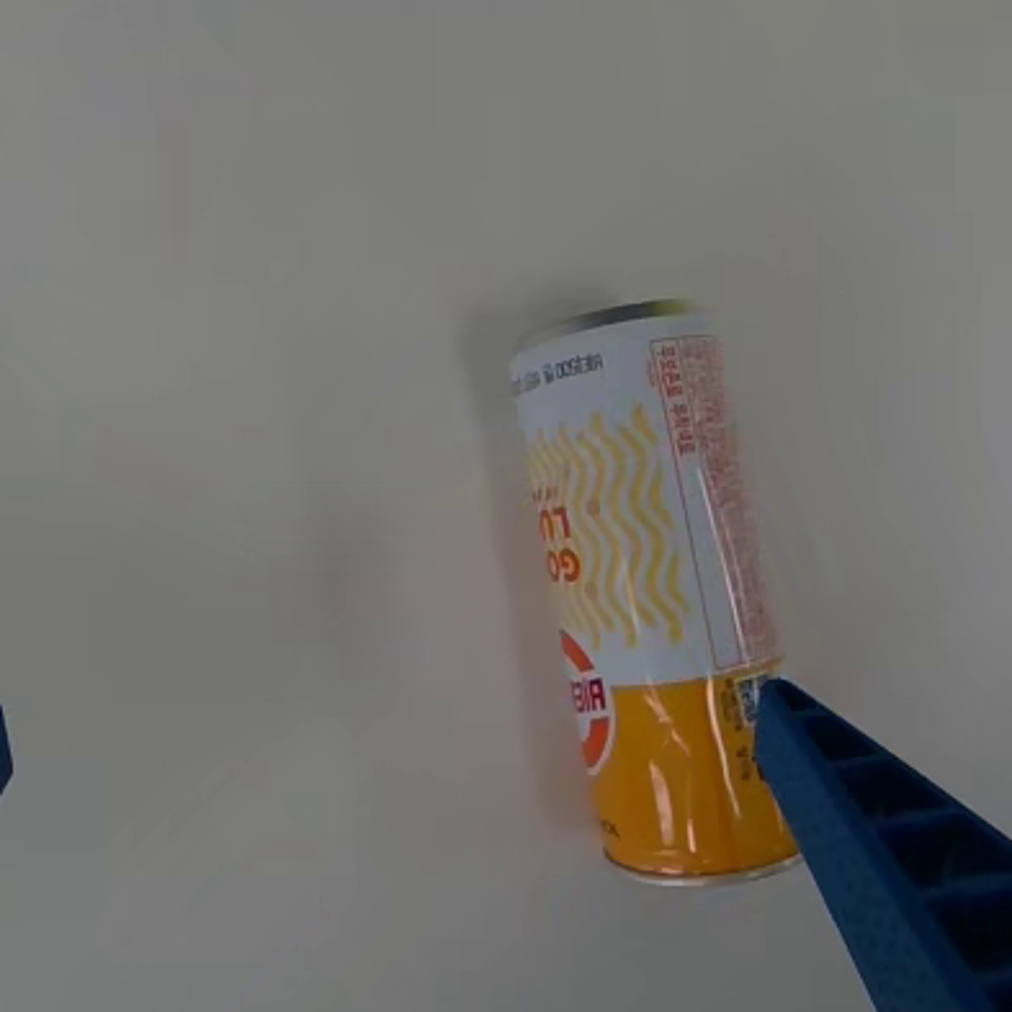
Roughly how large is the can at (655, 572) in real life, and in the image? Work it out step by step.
True size: about 13.0 cm
Opposite edges: (605, 312), (715, 876)
Size in pixels = sqrt((715 - 605)^2 + (876 - 312)^2) = 575 px
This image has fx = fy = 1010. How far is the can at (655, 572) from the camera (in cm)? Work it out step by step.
Depth = focal length * true size / size in pixels = 1010 * 13.0 / 575 = 22.8 cm
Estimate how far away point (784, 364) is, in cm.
29.6
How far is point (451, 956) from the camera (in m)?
0.26
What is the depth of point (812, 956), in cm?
27.2
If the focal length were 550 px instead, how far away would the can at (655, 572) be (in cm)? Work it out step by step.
Depth = focal length * true size / size in pixels = 550 * 13.0 / 575 = 12.4 cm
